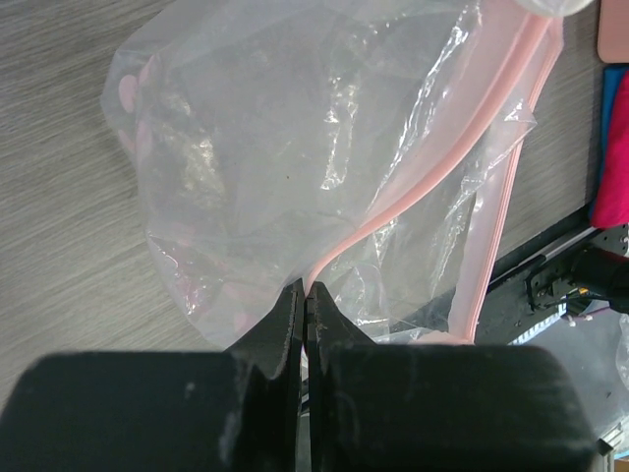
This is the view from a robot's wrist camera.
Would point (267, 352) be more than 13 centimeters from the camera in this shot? No
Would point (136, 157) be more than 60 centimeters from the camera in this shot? No
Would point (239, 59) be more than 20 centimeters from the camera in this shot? Yes
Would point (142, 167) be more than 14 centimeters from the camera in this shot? Yes
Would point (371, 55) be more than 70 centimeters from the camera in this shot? No
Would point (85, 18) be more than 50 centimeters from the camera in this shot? No
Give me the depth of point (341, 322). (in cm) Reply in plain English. I'd say 10.0 centimeters.
